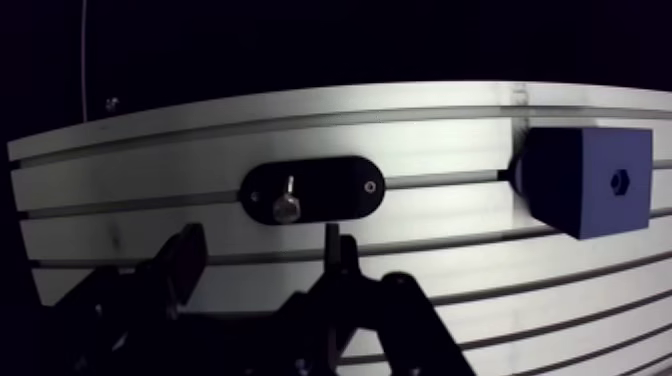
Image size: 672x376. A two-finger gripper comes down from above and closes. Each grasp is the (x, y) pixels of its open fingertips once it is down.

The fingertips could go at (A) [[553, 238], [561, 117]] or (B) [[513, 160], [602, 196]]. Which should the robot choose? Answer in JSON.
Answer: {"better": "A", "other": "finger_hits_object"}

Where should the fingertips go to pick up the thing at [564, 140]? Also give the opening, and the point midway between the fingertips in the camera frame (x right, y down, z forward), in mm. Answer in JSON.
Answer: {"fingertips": [[565, 237], [581, 117]], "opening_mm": 90, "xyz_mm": [178, -15, 239]}

